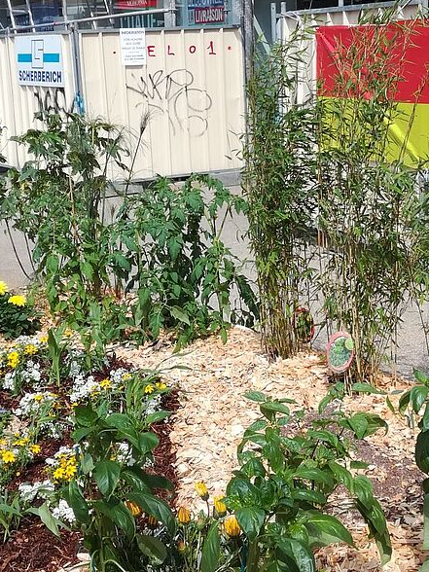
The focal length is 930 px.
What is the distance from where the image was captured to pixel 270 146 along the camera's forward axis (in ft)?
13.9

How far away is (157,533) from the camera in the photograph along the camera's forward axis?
2846mm

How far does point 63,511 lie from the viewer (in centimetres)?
323

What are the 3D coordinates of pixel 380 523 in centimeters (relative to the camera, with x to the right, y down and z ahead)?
(44, 62, 246)

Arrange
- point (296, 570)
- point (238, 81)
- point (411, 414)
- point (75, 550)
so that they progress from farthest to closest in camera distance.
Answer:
1. point (238, 81)
2. point (411, 414)
3. point (75, 550)
4. point (296, 570)

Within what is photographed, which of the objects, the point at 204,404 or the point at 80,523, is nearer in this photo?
the point at 80,523

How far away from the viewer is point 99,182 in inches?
211

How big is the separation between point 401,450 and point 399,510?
1.51ft

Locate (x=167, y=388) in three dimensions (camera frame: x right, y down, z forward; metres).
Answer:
(-0.21, 0.46, 4.20)

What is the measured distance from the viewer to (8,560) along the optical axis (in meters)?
3.02

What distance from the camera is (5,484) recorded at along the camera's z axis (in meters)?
3.46

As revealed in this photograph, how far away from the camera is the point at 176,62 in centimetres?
1138

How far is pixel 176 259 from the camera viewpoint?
489 cm

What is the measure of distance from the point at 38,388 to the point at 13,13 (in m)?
17.1

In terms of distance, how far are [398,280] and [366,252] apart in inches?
7.3

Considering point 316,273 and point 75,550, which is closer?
point 75,550

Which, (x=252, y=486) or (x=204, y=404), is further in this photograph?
(x=204, y=404)

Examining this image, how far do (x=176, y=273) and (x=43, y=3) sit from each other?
16.9m

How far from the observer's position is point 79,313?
5.00 metres

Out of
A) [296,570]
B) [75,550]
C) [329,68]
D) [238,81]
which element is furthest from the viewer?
[238,81]

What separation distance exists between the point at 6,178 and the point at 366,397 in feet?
9.47

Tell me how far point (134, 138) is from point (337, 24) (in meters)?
3.55

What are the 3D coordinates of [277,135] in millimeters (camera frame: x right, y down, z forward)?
(287, -682, 4195)
